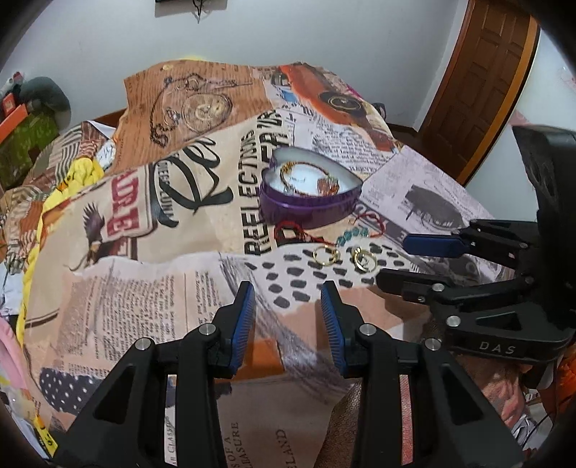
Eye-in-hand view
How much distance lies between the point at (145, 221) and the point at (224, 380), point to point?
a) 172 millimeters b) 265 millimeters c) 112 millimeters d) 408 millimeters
a) 172 millimeters
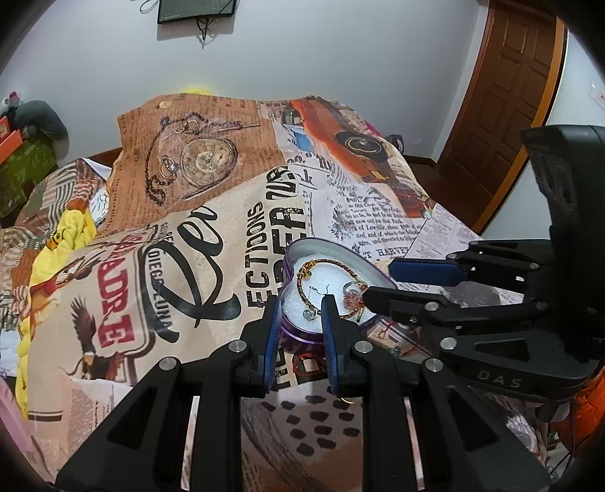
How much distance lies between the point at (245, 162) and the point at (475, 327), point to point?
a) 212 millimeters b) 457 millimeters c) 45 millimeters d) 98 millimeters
b) 457 millimeters
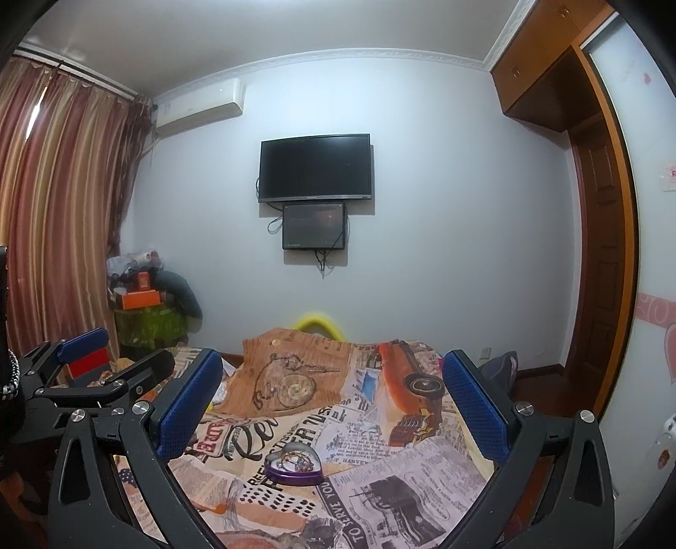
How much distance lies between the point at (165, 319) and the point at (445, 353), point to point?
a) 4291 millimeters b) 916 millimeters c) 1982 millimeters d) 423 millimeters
c) 1982 millimeters
